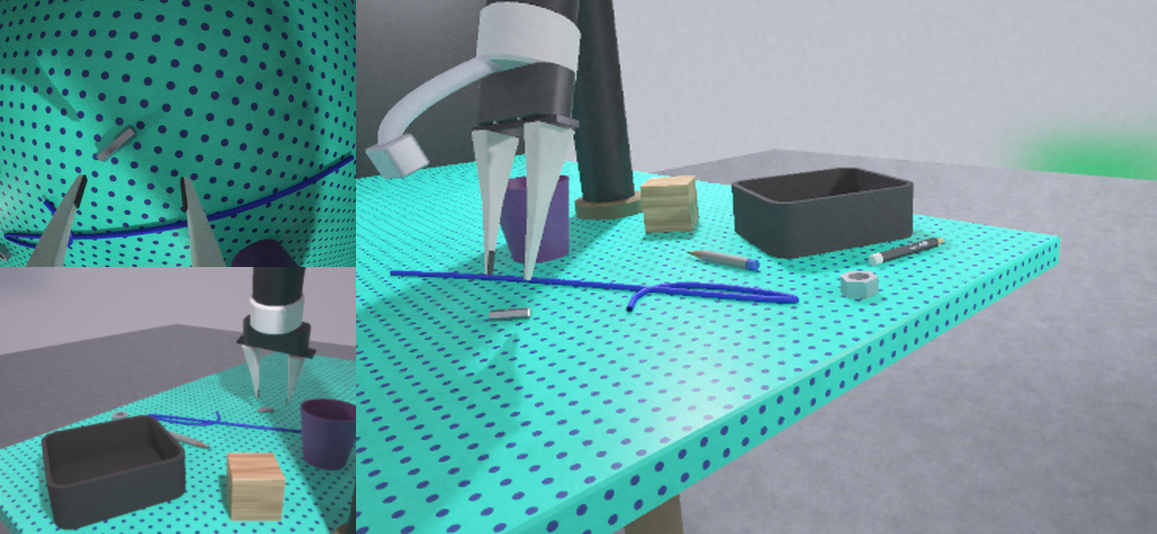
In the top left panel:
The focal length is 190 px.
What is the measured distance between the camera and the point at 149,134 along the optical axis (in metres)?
0.12

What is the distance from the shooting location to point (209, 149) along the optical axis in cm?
12.1

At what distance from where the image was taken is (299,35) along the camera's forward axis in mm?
104

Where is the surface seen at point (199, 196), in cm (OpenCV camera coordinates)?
(1.6, 4.5, 12.9)

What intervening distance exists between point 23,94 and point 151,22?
107 mm

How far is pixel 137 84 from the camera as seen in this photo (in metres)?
0.11

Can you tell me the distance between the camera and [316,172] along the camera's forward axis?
0.13 m

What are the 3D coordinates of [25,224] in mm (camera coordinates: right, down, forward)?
(-161, 95, 135)

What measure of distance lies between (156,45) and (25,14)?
11.1 cm

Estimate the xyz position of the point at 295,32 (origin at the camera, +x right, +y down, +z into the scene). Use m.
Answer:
(0.086, -0.073, 0.103)

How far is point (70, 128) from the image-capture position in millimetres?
114

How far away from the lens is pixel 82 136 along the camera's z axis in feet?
0.38

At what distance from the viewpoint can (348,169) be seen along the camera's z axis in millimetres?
131

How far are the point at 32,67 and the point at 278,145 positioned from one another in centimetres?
18.6

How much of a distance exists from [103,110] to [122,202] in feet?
0.23

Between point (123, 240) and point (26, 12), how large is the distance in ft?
0.68

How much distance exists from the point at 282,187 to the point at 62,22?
203mm

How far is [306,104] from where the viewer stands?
11.6cm
